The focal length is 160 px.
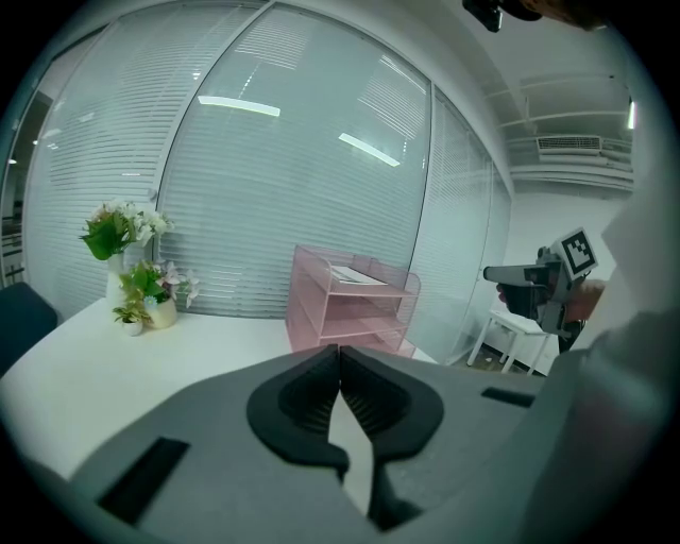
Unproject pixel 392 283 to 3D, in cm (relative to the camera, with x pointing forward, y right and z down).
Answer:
(42.0, 14.0, 3.7)

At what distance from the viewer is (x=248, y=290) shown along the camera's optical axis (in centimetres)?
51.9

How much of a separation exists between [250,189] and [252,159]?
105mm

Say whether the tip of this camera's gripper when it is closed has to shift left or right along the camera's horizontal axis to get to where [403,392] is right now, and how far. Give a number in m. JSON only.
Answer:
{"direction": "right", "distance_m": 0.018}

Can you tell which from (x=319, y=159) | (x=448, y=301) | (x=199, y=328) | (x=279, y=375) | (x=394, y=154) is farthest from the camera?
(x=448, y=301)

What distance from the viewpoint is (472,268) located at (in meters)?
1.272

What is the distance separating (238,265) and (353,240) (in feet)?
1.454

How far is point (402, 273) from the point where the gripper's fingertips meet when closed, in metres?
0.325

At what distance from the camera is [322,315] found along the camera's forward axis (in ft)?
0.862

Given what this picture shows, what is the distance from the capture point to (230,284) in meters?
0.489

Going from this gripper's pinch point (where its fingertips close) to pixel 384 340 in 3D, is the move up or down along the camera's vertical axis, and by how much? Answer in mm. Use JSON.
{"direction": "down", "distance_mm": 140}

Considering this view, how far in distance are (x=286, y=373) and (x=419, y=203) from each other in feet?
3.055

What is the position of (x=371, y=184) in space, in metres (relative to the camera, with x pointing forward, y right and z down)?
(0.634, 0.131, -0.367)

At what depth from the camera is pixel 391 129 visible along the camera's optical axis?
613 mm

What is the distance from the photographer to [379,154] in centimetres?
61.9

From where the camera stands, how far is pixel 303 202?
0.538 metres

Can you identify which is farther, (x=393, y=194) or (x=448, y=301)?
(x=448, y=301)

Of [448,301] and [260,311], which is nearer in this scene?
[260,311]

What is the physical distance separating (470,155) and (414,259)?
1186 mm

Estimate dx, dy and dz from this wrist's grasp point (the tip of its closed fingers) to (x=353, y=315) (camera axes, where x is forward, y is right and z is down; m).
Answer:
(0.268, 0.022, 0.057)

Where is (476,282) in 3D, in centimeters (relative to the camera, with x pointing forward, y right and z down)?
(140.2, 144.1, 13.3)

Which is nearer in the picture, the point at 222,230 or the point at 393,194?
the point at 222,230

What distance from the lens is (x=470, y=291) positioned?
1359 millimetres

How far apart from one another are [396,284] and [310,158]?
521mm

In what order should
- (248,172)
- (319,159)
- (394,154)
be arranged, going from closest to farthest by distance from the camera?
(248,172)
(319,159)
(394,154)

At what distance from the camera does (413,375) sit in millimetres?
63

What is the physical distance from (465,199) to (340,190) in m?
1.107
